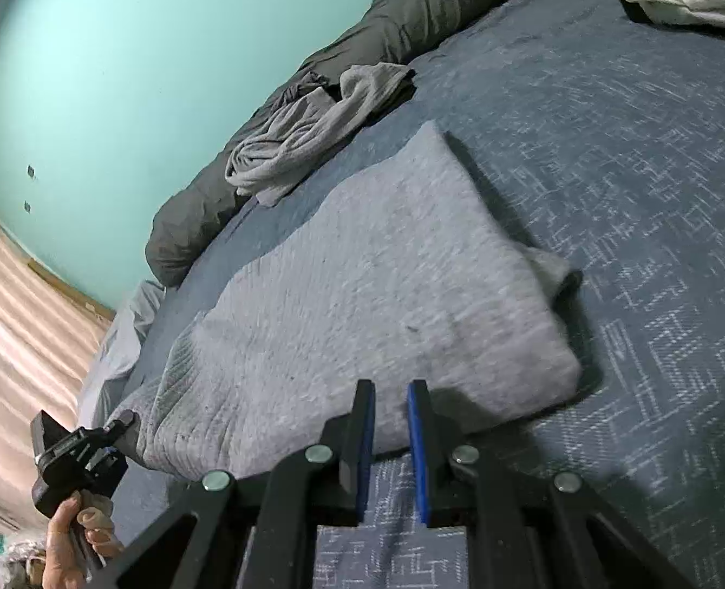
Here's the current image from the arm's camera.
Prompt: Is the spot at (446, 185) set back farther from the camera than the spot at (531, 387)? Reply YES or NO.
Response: YES

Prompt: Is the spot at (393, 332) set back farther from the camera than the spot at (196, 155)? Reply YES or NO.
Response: NO

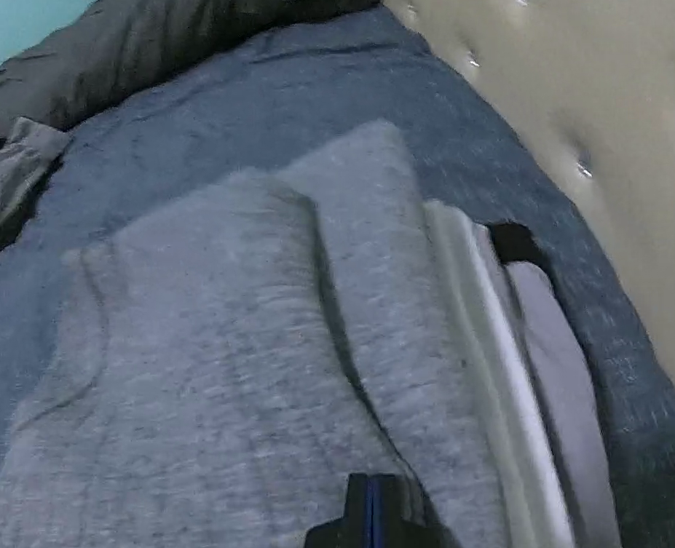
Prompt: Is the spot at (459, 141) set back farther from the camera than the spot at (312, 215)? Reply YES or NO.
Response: YES

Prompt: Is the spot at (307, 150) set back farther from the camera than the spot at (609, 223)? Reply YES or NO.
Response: YES

